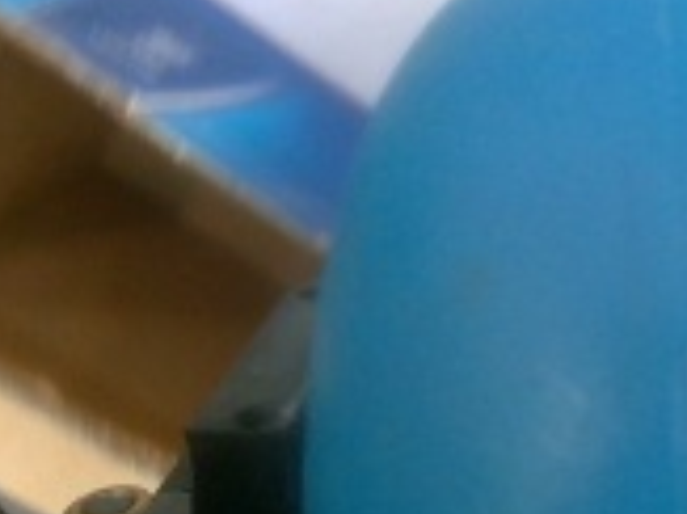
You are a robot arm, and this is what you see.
Input: Is the spot at pixel (680, 330) at a shallower depth than the spot at pixel (56, 410)?
1) No
2) Yes
Output: 2
Input: what is the distance from camera to the spot at pixel (124, 267) minus the distance to the spot at pixel (604, 263)
1) 0.55m
2) 1.63m
3) 0.95m
4) 0.32m
Output: 4
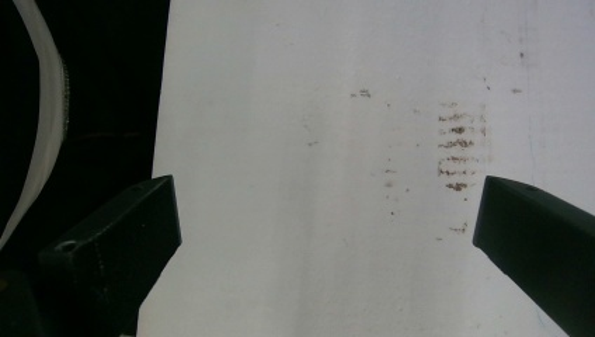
Input: Is the spot at pixel (183, 233) at a shallower depth than the spot at pixel (104, 271)?
1) Yes
2) No
Output: 2
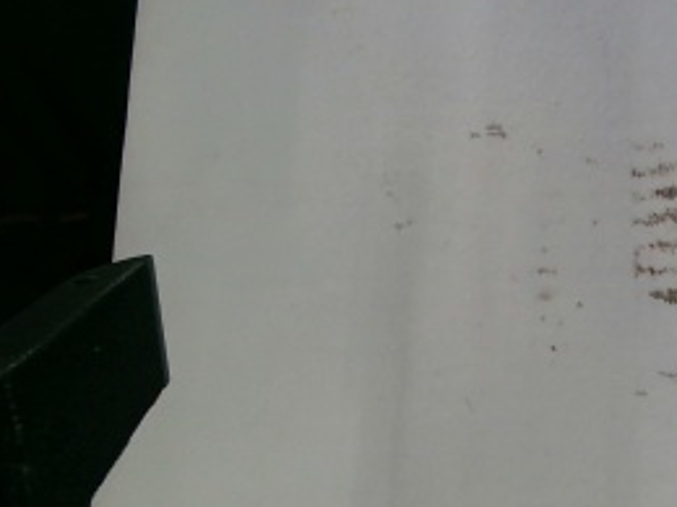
Input: Is the spot at pixel (243, 406) at a shallower depth than the spot at pixel (16, 375)?
1) Yes
2) No
Output: 2
